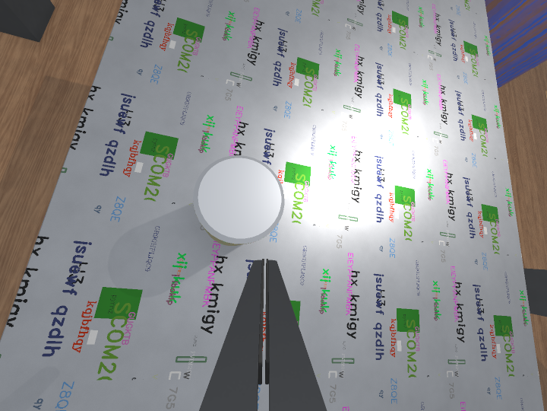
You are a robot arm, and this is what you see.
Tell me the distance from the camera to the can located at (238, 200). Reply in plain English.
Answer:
The can located at (238, 200) has a depth from the camera of 17.0 cm.
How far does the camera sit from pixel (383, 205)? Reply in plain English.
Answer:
Along the camera's viewing axis, pixel (383, 205) is 33.6 cm out.
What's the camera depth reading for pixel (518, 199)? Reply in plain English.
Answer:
As far as I can tell, pixel (518, 199) is 166.3 cm from the camera.
